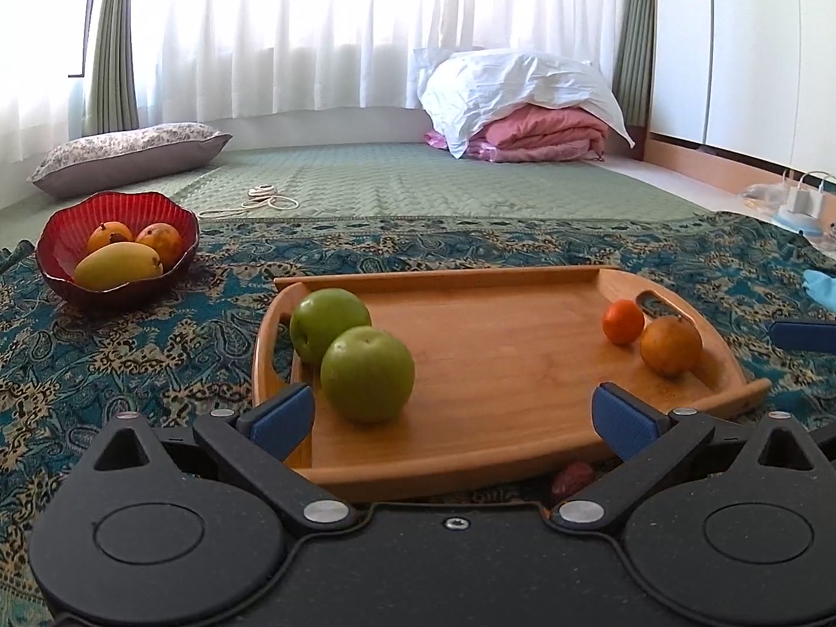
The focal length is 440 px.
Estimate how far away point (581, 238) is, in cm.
64.0
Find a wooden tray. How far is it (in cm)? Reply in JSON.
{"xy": [511, 350], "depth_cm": 34.7}
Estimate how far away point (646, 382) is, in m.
0.312
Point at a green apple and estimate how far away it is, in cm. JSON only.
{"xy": [366, 374], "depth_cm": 23.9}
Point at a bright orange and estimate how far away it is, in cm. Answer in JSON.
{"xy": [622, 324], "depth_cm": 35.0}
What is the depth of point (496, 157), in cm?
137.1
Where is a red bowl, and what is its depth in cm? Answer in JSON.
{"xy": [155, 208], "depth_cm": 48.1}
